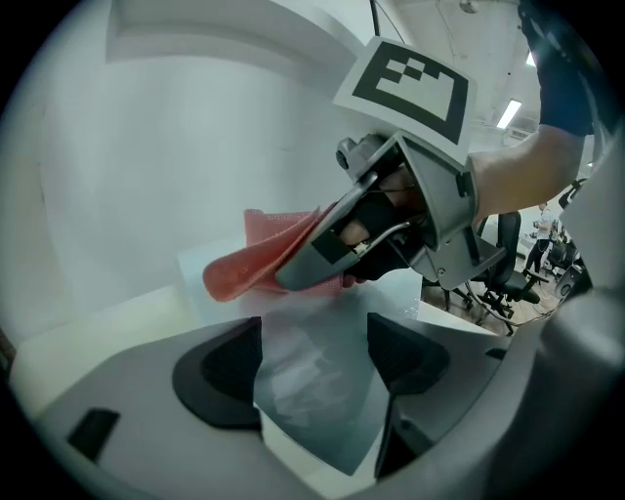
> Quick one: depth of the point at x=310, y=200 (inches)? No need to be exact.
25 inches
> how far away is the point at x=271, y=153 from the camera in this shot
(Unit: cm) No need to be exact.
44 centimetres
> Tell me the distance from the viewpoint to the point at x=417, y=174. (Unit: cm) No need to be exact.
6 centimetres
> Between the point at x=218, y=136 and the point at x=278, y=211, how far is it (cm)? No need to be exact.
32 centimetres
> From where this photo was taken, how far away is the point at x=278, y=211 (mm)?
549 millimetres
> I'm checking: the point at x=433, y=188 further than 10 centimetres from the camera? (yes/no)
No
